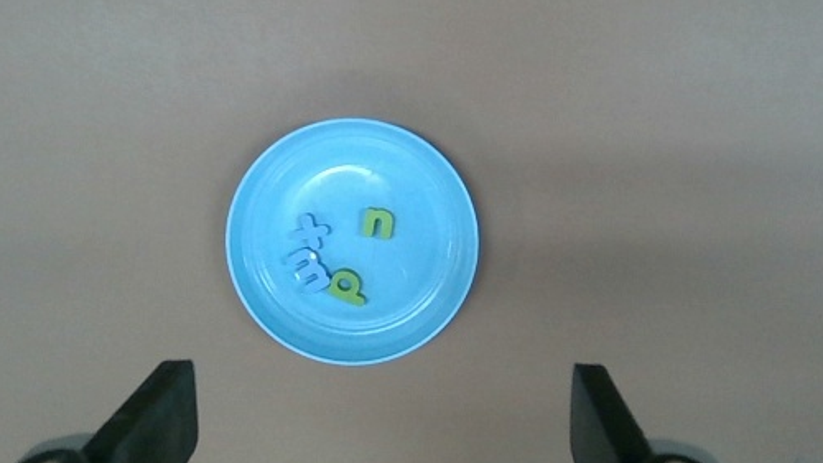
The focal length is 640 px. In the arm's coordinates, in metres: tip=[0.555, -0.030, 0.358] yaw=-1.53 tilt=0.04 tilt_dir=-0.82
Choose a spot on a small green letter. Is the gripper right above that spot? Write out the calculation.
Small green letter: pixel (379, 221)
Where the gripper would land: (397, 208)
Gap right in the picture ≈ -0.014 m
Gap up in the picture ≈ -0.010 m
Picture right, in the arm's axes = (cos(yaw), sin(yaw)) = (cos(-1.53), sin(-1.53)) = (0.041, -0.999)
Picture up, in the arm's axes = (-sin(yaw), cos(yaw)) = (0.999, 0.041)
Move = gap right * picture right + gap up * picture up = -0.014 * (0.041, -0.999) + (-0.010) * (0.999, 0.041) = (-0.011, 0.014) m
New position = tip + move = (0.555, -0.030) + (-0.011, 0.014) = (0.544, -0.016) m
Distance to move = sqrt((-0.011)^2 + 0.014^2) = 0.018 m
Lined up (within 0.02 m)? 0.018 < 0.02, so yes
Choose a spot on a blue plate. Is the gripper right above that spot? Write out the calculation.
Blue plate: pixel (354, 241)
Where the gripper would land: (397, 208)
Gap right in the picture ≈ -0.035 m
Gap up in the picture ≈ -0.027 m
Picture right, in the arm's axes = (cos(yaw), sin(yaw)) = (cos(-1.53), sin(-1.53)) = (0.041, -0.999)
Picture up, in the arm's axes = (-sin(yaw), cos(yaw)) = (0.999, 0.041)
Move = gap right * picture right + gap up * picture up = -0.035 * (0.041, -0.999) + (-0.027) * (0.999, 0.041) = (-0.028, 0.034) m
New position = tip + move = (0.555, -0.030) + (-0.028, 0.034) = (0.527, 0.004) m
Distance to move = sqrt((-0.028)^2 + 0.034^2) = 0.044 m
Lined up (within 0.02 m)? 0.044 >= 0.02, so no
